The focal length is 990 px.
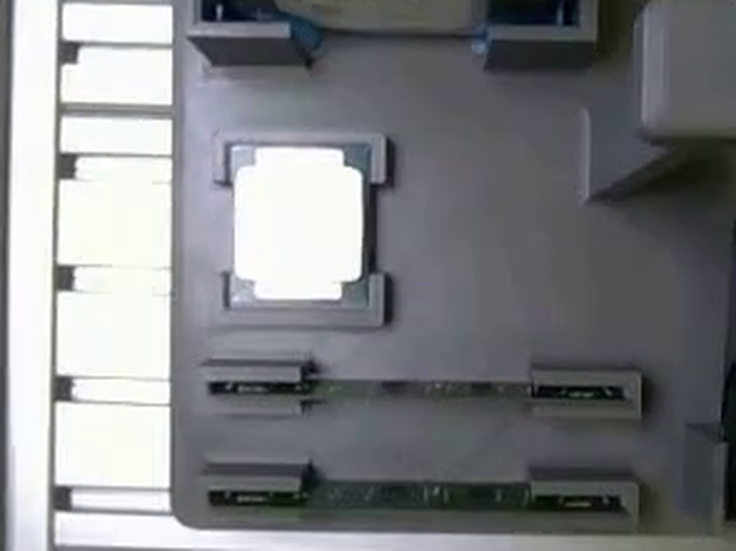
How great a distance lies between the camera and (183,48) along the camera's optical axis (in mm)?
347

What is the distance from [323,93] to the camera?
34.2 centimetres

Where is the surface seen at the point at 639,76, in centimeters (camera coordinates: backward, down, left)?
(-20.7, -4.2, -5.7)

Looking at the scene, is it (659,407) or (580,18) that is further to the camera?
(659,407)

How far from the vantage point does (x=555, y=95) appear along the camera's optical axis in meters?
0.34

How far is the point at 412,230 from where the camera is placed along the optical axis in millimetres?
339

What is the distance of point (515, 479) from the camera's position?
335 mm

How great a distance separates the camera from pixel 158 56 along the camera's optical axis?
1.170 ft

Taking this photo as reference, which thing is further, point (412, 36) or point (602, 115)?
point (412, 36)

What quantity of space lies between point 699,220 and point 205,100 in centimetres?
17.4

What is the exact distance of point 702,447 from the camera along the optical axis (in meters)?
0.31

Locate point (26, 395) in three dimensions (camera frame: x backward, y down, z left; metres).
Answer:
(-0.358, 0.043, 0.122)

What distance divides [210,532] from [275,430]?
46 millimetres

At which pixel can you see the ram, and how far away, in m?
(420,489), 0.338 m

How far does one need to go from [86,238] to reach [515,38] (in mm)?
166

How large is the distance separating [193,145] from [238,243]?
41 mm

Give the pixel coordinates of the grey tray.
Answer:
(482, 250)

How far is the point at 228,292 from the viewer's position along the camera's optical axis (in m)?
0.34

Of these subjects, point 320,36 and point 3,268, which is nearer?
point 320,36
